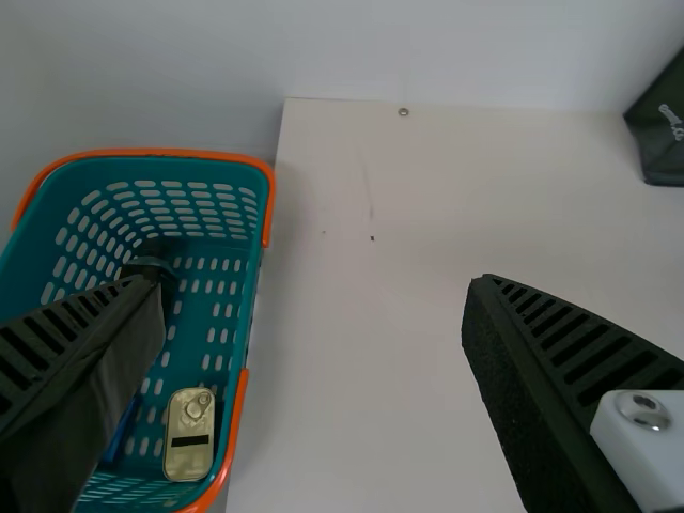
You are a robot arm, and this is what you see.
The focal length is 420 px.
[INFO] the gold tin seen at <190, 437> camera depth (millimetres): 481
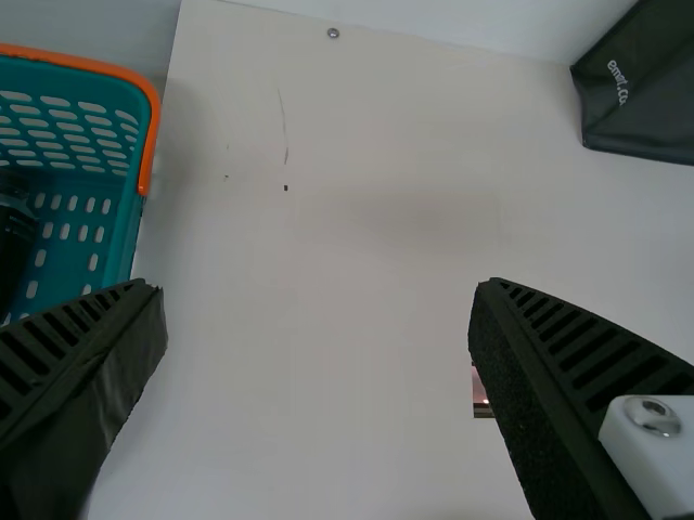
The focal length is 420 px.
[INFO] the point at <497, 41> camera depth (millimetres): 520
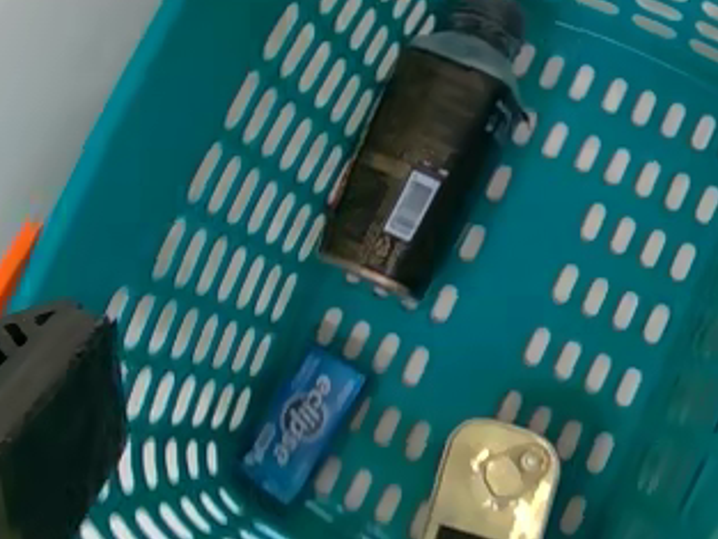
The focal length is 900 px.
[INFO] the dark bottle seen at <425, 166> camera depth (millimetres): 438
